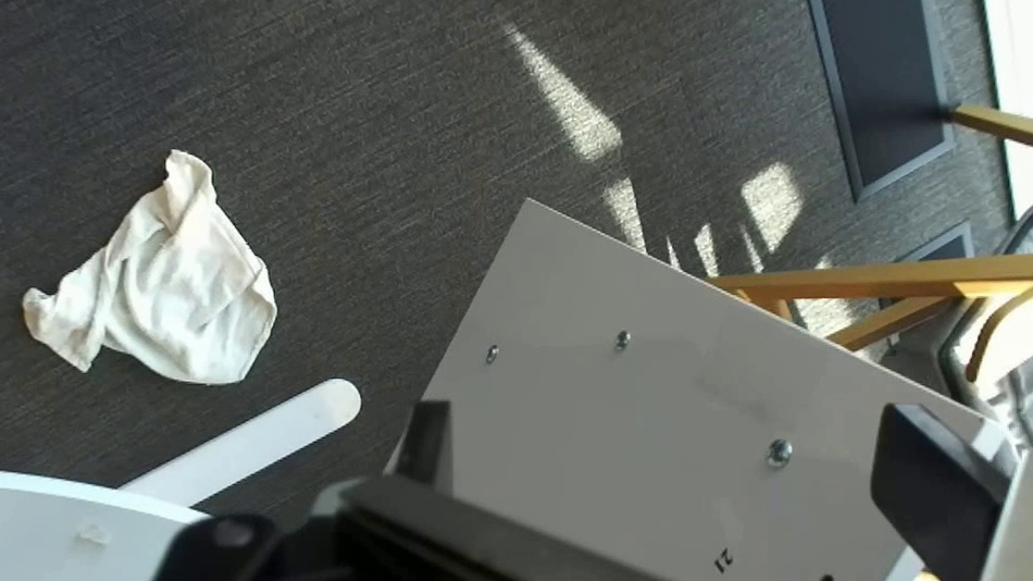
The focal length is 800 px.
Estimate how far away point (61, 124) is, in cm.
106.7
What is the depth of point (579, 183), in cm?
136.2
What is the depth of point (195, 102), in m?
1.113
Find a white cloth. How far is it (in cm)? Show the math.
Pixel: (167, 299)
Endpoints: (110, 240), (242, 377)
Size in pixels = sqrt((242 - 110)**2 + (377 - 240)**2) = 190 px
True size ~ 27.4 cm
Distance from the camera = focal length * true size / size in pixels = 800 * 27.4 / 190 = 115.4 cm
